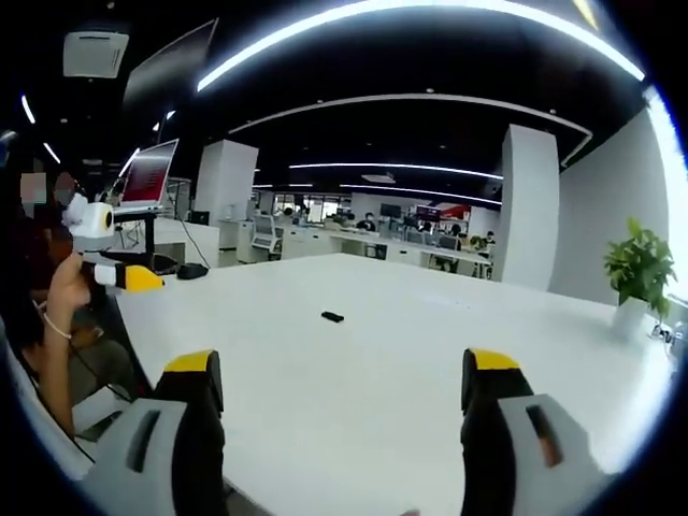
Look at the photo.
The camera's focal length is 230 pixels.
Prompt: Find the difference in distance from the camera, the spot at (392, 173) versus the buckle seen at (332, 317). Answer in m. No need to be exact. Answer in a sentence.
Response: With the buckle seen at (332, 317) set to zero depth, the spot at (392, 173) sits at 4.5 meters.

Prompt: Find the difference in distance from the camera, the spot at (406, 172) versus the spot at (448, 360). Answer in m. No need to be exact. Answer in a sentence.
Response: With the spot at (448, 360) set to zero depth, the spot at (406, 172) sits at 4.5 meters.

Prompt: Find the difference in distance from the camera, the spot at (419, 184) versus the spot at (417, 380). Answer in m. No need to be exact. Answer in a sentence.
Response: With the spot at (417, 380) set to zero depth, the spot at (419, 184) sits at 4.6 meters.

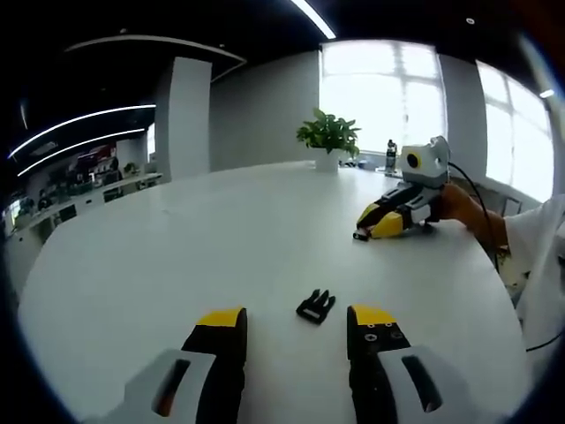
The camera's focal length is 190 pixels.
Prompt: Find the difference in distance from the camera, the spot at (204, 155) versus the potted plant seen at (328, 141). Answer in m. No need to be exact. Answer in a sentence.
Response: With the potted plant seen at (328, 141) set to zero depth, the spot at (204, 155) sits at 1.8 meters.

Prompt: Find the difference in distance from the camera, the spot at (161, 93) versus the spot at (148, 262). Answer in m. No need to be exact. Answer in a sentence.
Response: With the spot at (148, 262) set to zero depth, the spot at (161, 93) sits at 1.8 meters.

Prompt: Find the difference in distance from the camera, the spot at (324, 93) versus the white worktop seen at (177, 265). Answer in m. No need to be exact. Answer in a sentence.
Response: With the white worktop seen at (177, 265) set to zero depth, the spot at (324, 93) sits at 1.9 meters.

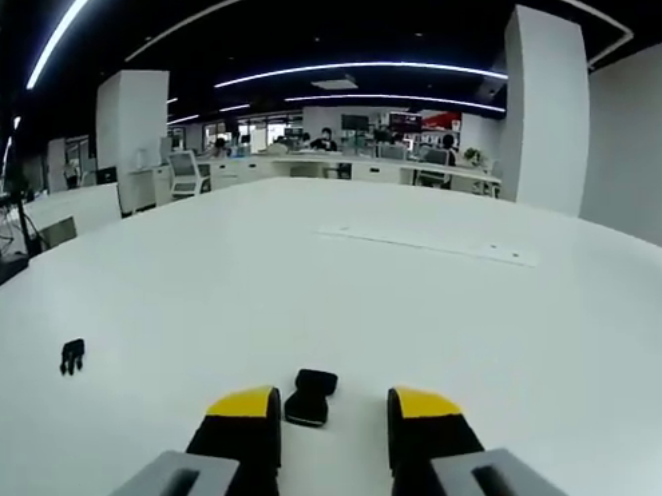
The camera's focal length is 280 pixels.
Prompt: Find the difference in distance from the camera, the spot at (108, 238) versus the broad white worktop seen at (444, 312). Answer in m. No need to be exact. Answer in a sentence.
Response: With the broad white worktop seen at (444, 312) set to zero depth, the spot at (108, 238) sits at 0.2 meters.

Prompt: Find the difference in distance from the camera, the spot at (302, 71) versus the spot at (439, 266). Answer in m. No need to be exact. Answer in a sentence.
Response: With the spot at (439, 266) set to zero depth, the spot at (302, 71) sits at 4.1 meters.

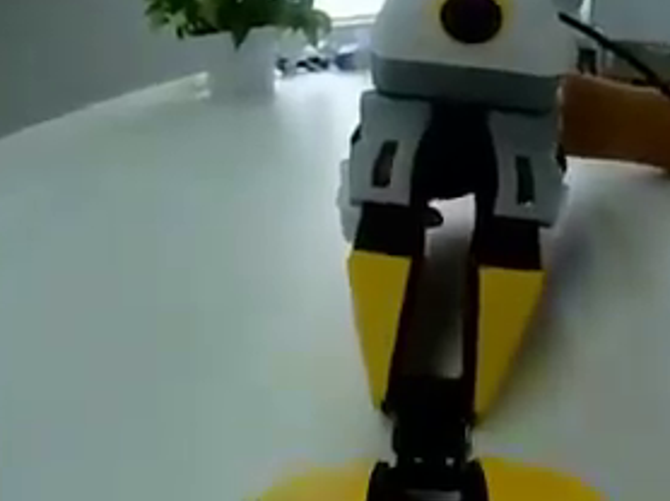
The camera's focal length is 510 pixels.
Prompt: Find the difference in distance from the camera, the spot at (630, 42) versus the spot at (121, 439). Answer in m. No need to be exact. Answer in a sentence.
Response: With the spot at (121, 439) set to zero depth, the spot at (630, 42) sits at 1.8 meters.

